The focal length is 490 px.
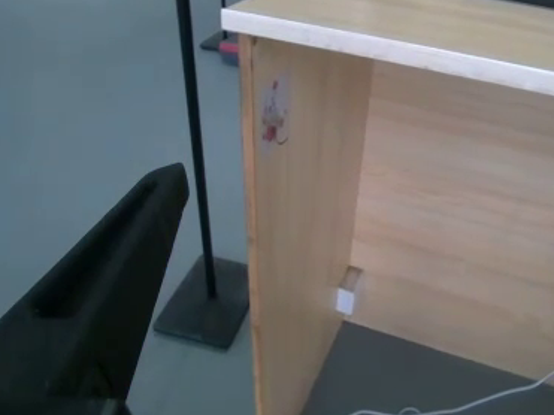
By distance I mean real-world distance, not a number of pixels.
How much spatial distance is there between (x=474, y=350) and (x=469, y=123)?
0.633m

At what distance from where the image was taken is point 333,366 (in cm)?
121.1

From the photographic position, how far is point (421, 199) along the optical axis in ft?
3.289

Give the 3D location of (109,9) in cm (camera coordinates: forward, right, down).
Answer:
(290.7, -94.3, -113.4)

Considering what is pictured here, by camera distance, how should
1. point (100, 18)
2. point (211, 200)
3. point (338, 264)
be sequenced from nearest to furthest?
point (338, 264), point (211, 200), point (100, 18)

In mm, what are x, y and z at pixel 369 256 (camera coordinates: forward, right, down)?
(1156, 227, 120)

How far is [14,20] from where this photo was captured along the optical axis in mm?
2853

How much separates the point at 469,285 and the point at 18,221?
143.1cm

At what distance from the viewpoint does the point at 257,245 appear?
622 millimetres

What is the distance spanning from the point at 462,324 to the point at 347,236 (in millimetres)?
386

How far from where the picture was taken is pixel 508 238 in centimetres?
96.5

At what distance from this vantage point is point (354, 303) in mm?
1273

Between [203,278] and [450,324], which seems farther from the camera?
[203,278]

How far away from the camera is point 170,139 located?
1.995 m

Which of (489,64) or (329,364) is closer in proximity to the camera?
(489,64)

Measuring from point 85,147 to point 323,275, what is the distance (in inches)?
53.58

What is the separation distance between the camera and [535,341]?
108.7 centimetres

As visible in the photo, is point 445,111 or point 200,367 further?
point 200,367

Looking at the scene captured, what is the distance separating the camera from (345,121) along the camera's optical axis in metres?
0.813

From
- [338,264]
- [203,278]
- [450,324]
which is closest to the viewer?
[338,264]

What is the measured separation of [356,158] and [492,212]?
305mm

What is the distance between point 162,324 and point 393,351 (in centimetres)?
60.4

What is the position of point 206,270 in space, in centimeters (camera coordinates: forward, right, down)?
(132.7, -17.9, 17.1)
